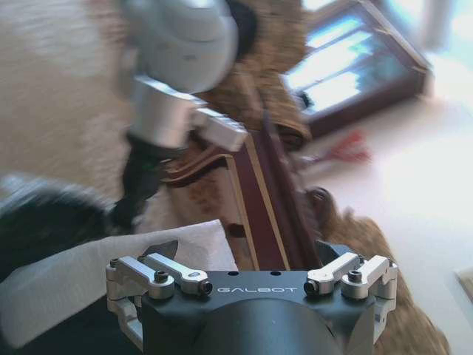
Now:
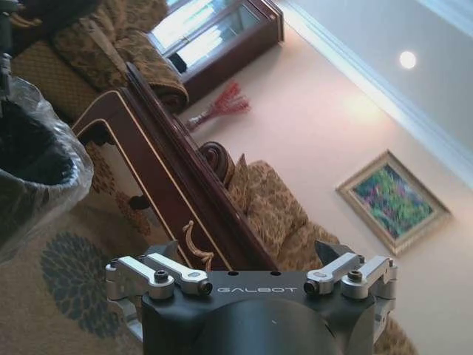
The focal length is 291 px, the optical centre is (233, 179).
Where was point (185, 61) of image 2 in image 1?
[316, 102]
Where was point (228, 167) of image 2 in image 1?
[330, 217]
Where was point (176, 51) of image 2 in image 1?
[308, 92]
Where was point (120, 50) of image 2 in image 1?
[256, 89]
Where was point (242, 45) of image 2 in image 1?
[376, 94]
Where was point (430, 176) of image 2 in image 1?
out of view
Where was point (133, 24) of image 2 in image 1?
[273, 66]
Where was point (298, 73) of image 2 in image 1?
[438, 132]
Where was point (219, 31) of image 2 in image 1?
[355, 77]
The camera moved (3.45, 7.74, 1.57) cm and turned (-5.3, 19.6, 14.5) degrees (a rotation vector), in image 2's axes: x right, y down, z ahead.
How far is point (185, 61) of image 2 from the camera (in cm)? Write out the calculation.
Same point in image 1: (316, 102)
Lens distortion: small
With the camera's turn undone = (316, 102) rotated by (5.3, -19.6, -14.5) degrees = (191, 69)
Shift in y = 69 - 61 = 8 px, too small to triangulate
Depth ≈ 324.3 cm
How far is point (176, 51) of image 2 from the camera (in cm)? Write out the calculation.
Same point in image 1: (308, 92)
Lens distortion: small
With the camera's turn undone = (308, 92) rotated by (5.3, -19.6, -14.5) degrees = (181, 60)
Shift in y = 60 - 51 = 9 px, too small to triangulate
Depth ≈ 324.9 cm
